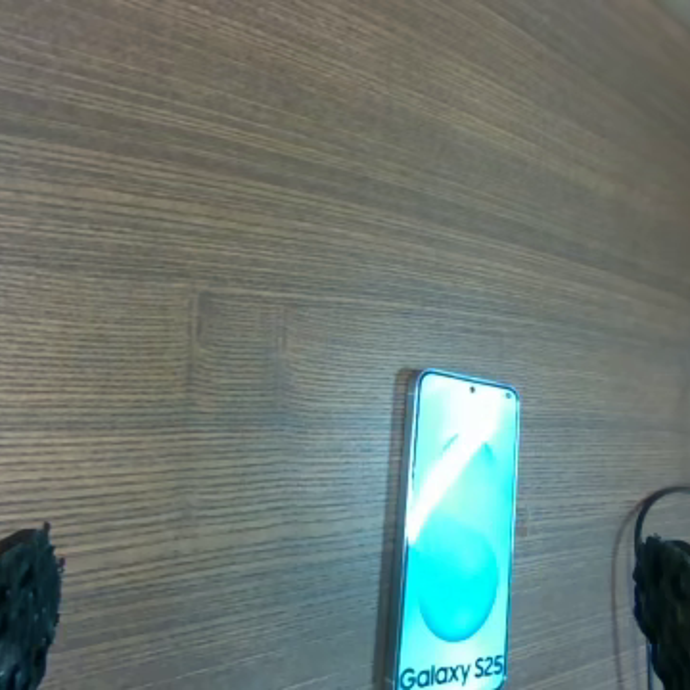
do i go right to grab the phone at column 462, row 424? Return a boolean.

True

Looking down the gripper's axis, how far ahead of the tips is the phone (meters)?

0.176

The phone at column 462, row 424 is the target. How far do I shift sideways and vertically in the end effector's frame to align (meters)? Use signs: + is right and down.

(0.049, 0.089)

